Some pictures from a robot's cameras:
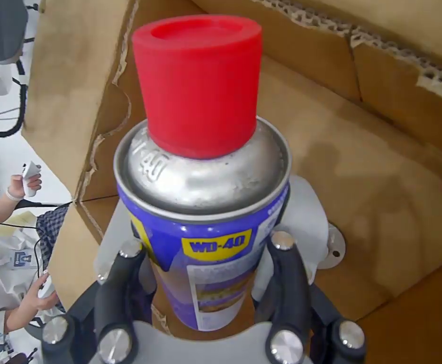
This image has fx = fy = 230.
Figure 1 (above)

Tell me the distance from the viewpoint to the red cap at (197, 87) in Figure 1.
55 mm.
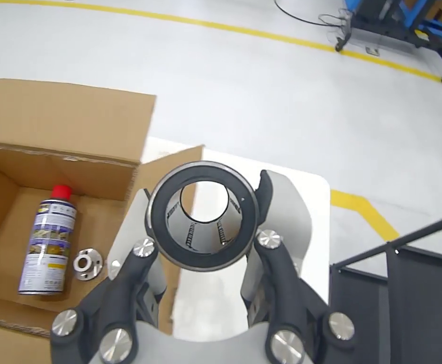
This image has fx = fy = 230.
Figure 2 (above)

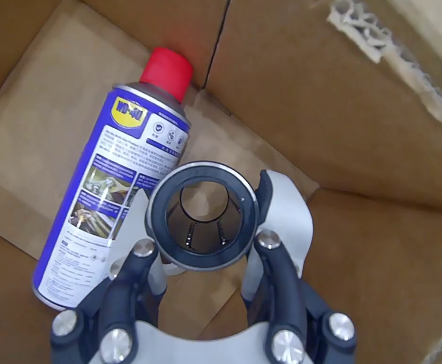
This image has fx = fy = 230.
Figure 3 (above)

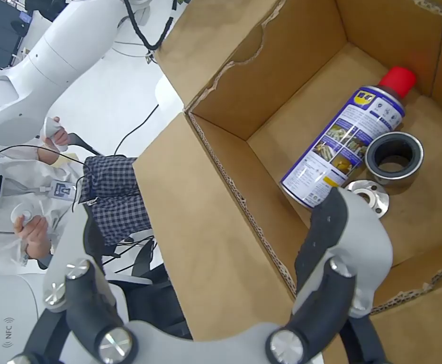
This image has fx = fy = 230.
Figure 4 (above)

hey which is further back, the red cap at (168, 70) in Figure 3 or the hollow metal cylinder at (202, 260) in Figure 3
The red cap.
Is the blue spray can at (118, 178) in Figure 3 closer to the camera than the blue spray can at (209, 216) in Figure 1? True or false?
False.
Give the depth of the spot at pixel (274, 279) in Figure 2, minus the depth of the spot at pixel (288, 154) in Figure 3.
-133 mm.
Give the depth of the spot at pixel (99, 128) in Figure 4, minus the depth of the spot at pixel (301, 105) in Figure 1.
1816 mm.
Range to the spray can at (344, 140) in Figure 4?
274 mm.
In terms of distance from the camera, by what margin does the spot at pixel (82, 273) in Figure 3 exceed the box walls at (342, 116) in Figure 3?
36 mm.
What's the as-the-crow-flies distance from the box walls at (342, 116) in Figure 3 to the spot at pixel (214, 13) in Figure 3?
73 mm.
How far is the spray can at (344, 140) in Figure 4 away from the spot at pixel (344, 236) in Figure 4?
233 mm.
